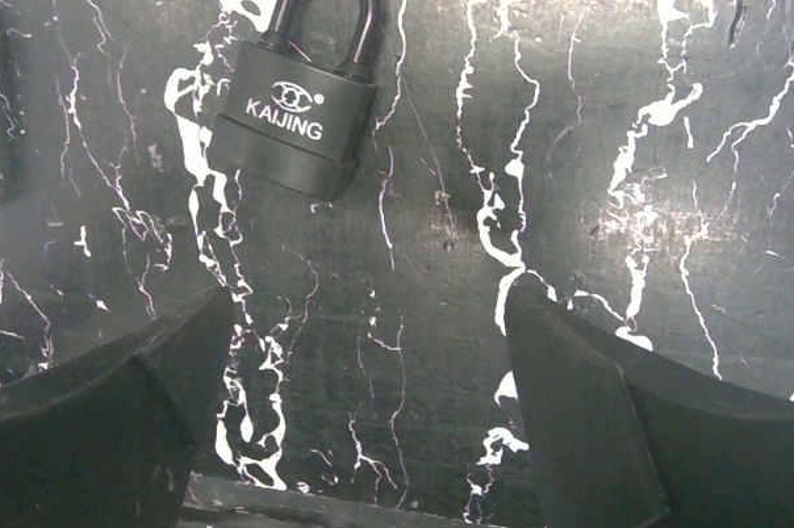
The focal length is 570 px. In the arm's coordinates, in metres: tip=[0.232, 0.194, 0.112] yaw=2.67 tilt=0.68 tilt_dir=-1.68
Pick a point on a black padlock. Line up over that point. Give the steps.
Black padlock: pixel (287, 129)
Where the gripper would land: (417, 213)
Error right in the picture ~ -0.045 m
Error up in the picture ~ 0.036 m
Picture right, in the arm's axes = (cos(yaw), sin(yaw)) = (cos(2.67), sin(2.67)) = (-0.891, 0.454)
Picture up, in the arm's axes = (-sin(yaw), cos(yaw)) = (-0.454, -0.891)
Move = error right * picture right + error up * picture up = -0.045 * (-0.891, 0.454) + 0.036 * (-0.454, -0.891) = (0.024, -0.053) m
Goal = tip + move = (0.232, 0.194) + (0.024, -0.053) = (0.256, 0.141) m
Distance to move = sqrt(0.024**2 + (-0.053)**2) = 0.058 m
Lined up before the move (within 0.02 m)? 0.058 >= 0.02, so no
